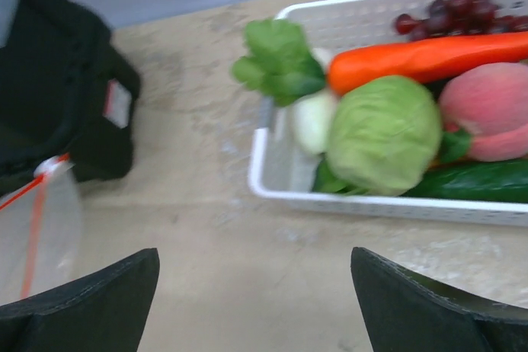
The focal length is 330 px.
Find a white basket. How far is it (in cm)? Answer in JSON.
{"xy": [347, 24], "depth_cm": 34.4}
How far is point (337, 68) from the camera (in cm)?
30.2
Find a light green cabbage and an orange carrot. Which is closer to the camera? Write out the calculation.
Light green cabbage: at (387, 123), depth ≈ 23.2 cm
Orange carrot: at (430, 60), depth ≈ 27.0 cm
Comparison: 23.2 < 27.0
Closer to the camera: light green cabbage
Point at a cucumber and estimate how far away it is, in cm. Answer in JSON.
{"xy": [521, 180], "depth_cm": 23.3}
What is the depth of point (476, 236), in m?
0.294
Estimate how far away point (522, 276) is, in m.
0.273
